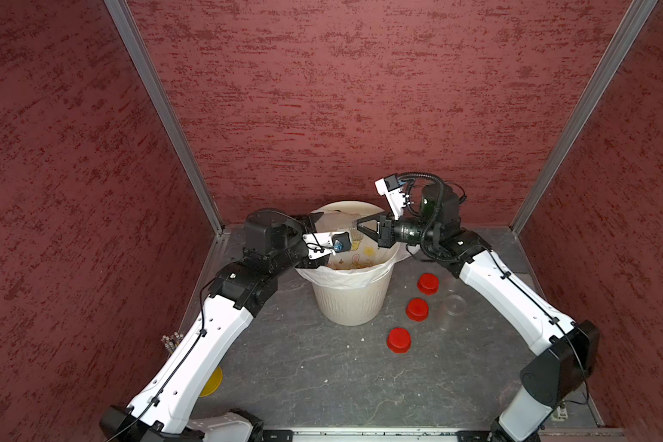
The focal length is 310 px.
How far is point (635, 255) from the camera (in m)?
0.744
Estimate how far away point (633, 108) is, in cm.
75.6
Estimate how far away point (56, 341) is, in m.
0.590
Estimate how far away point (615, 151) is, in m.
0.802
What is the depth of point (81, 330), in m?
0.643
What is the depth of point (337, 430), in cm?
78.9
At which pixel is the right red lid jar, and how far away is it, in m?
(442, 309), 1.007 m
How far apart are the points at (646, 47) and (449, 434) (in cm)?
103.6
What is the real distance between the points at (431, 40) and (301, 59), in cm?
32.8
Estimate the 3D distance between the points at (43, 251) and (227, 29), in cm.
62.8
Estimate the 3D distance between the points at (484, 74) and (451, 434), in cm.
94.3
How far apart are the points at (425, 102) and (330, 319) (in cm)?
69.9
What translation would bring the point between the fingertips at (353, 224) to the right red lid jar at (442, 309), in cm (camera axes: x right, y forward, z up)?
28.9, 30.2, -24.6
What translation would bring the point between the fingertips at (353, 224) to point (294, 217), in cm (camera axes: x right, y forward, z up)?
-11.8, -7.7, 0.6
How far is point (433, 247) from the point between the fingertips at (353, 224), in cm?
19.9
